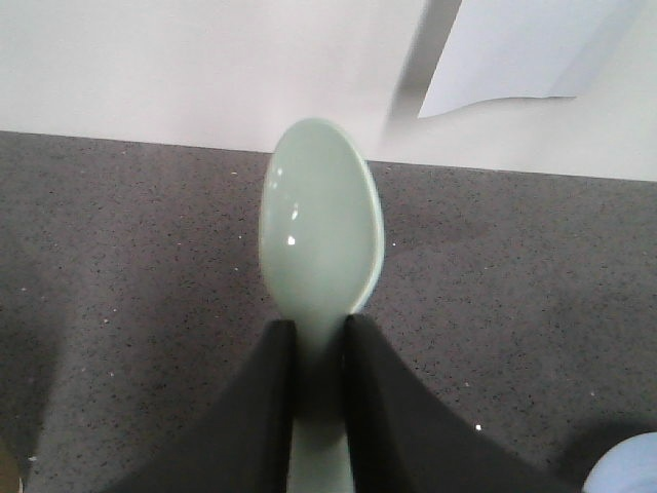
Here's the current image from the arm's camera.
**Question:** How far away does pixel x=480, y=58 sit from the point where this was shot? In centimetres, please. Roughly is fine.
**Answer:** Approximately 44 centimetres.

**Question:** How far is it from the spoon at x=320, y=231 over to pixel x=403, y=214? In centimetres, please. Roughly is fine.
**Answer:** It's about 40 centimetres.

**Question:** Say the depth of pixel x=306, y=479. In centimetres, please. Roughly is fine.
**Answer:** That's 11 centimetres.

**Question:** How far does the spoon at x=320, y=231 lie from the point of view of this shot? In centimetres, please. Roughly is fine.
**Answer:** The depth is 13 centimetres.

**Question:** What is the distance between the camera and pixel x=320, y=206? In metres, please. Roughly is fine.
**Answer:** Its depth is about 0.14 metres.

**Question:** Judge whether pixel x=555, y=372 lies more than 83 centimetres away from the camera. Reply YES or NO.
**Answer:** NO

